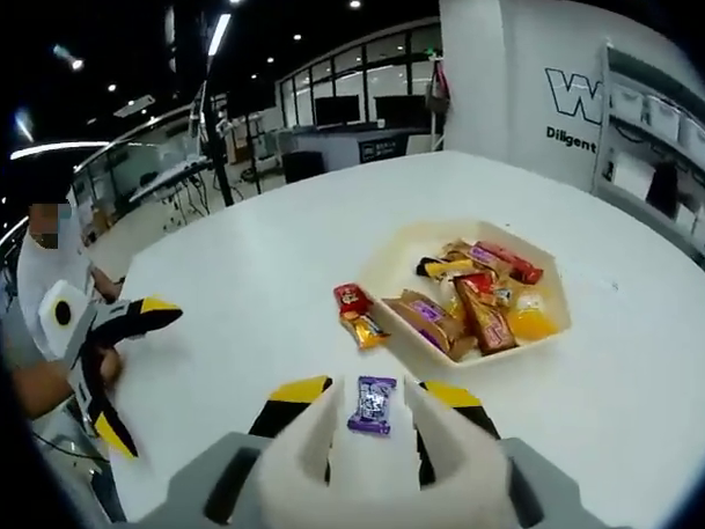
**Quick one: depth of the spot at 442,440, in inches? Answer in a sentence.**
The range from the camera to the spot at 442,440 is 2.4 in.

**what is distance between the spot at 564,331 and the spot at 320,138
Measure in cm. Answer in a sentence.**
Between the spot at 564,331 and the spot at 320,138, the distance is 253.9 cm.

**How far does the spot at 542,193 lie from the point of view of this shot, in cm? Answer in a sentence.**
The spot at 542,193 lies at roughly 47.9 cm from the camera.

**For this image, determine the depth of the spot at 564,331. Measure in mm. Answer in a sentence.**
From the lens, the spot at 564,331 is about 132 mm away.

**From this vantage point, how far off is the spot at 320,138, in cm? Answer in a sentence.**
The camera sees the spot at 320,138 at a depth of 223.5 cm.

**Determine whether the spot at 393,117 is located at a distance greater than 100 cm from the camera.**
yes

